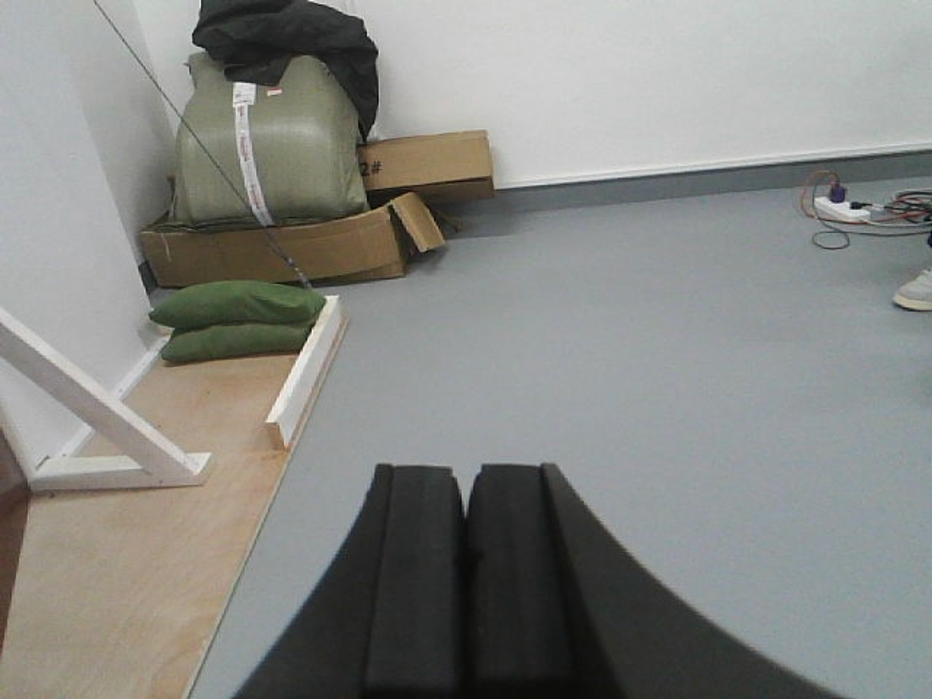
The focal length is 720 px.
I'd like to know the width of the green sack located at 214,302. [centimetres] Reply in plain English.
A gripper closing on the green sack located at 214,302 needs an opening of about 11.5 cm.
